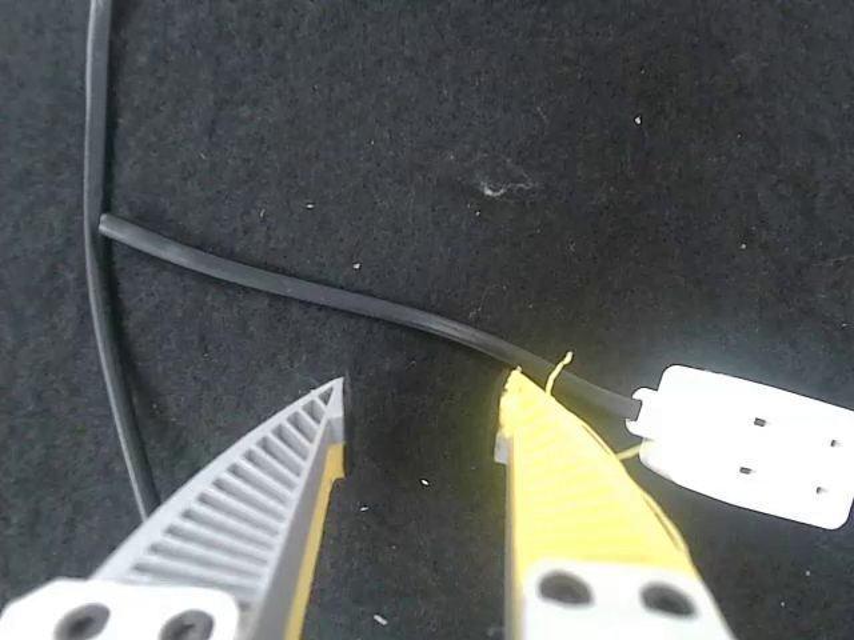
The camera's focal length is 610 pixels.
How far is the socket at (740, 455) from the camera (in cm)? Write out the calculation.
Physical size ~ 2.9 cm
Opposite edges: (728, 502), (760, 384)
Size in the image = sqrt((760 - 728)**2 + (502 - 384)**2) = 122 px
Depth = focal length * physical size / size in the image = 610 * 2.9 / 122 = 14.5 cm
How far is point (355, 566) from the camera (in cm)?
14.6
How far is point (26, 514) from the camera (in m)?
0.135
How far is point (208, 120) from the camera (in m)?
0.142
